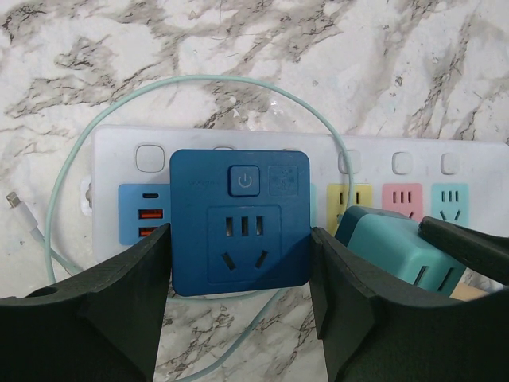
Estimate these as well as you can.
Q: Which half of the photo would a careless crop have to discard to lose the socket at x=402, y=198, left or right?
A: right
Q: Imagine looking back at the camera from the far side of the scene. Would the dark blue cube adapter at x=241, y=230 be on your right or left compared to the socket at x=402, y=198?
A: right
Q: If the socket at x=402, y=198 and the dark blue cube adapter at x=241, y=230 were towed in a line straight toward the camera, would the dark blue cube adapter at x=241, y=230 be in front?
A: yes
